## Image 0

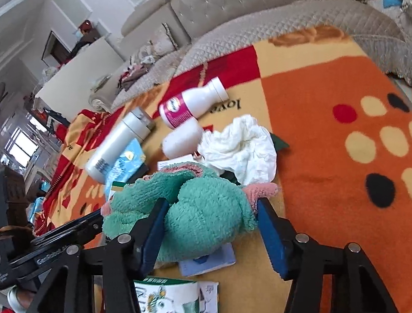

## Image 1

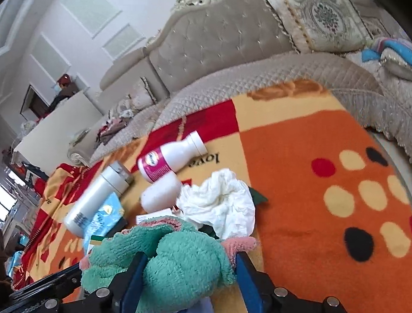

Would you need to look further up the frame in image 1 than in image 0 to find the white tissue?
No.
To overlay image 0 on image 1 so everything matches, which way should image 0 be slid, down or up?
Down.
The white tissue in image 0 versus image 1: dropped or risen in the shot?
Risen.
